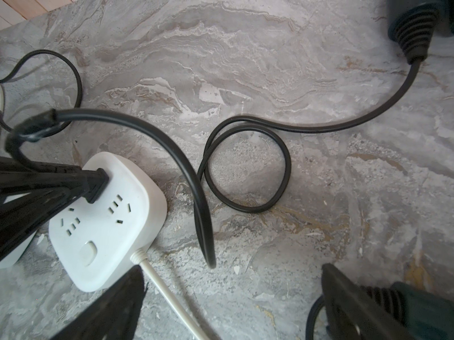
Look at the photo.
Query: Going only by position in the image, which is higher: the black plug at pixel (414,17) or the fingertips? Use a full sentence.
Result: In the image, the black plug at pixel (414,17) appears higher than the fingertips.
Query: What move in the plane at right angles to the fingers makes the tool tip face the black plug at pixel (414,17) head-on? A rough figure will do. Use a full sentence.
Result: The offset is 5 in to the right and 5 in up.
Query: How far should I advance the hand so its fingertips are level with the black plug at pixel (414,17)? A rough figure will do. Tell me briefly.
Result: Estimated 4 in.
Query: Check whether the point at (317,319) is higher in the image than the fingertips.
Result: No.
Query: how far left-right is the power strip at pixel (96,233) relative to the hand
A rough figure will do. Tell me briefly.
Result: 5 in to the left, approximately.
